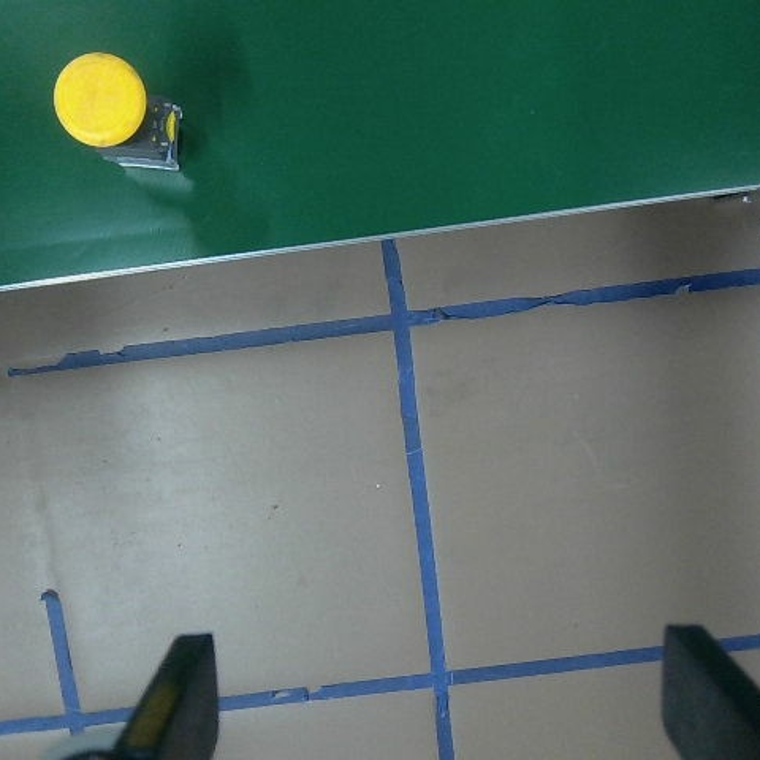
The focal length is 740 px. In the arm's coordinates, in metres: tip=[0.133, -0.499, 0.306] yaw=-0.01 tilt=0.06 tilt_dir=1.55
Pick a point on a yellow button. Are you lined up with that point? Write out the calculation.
Yellow button: pixel (100, 102)
Spot straight below the gripper: (400, 447)
Gap right in the image ≈ -0.132 m
Gap up in the image ≈ 0.177 m
Image right, in the arm's axes = (cos(yaw), sin(yaw)) = (cos(-0.01), sin(-0.01)) = (1.000, -0.010)
Image up, in the arm's axes = (-sin(yaw), cos(yaw)) = (0.010, 1.000)
Move = gap right · image right + gap up · image up = -0.132 · (1.000, -0.010) + 0.177 · (0.010, 1.000) = (-0.130, 0.178) m
New position = tip + move = (0.133, -0.499) + (-0.130, 0.178) = (0.003, -0.321) m
Length of the move = √((-0.130)² + 0.178²) = 0.220 m
Lined up (within 0.02 m)? 0.220 ≥ 0.02, so no
